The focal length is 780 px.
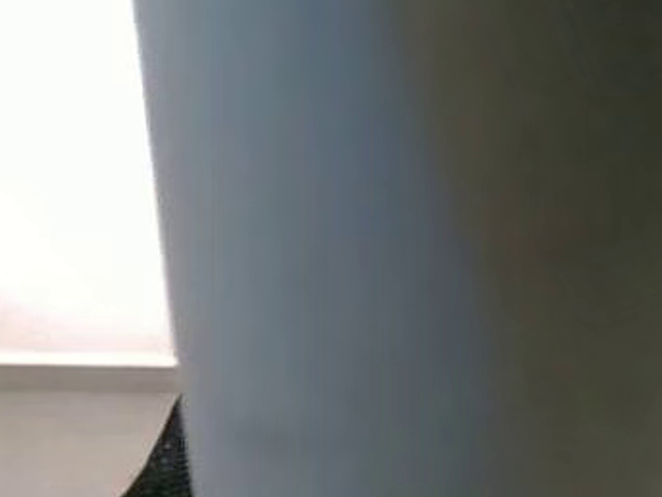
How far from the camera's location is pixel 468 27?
4.3 centimetres

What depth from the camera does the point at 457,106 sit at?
44 millimetres

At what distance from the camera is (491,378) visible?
0.157 ft

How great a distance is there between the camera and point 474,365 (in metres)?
0.05

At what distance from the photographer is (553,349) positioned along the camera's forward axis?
0.154 ft

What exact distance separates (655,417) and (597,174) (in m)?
0.02

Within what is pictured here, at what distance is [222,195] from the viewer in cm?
5.1

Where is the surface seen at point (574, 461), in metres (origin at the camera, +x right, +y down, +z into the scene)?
(0.016, 0.014, 0.049)

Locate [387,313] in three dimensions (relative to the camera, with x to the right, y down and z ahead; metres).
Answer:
(0.004, 0.004, 0.048)

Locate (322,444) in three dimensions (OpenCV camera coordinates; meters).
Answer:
(0.000, 0.014, 0.053)

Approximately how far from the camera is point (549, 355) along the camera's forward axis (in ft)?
0.15

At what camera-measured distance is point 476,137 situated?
4.4 cm

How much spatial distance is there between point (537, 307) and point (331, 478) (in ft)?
0.06

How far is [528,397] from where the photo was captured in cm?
4.8

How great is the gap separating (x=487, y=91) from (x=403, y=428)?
22mm

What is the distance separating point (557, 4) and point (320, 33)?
0.01 m

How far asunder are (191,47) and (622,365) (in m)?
0.03
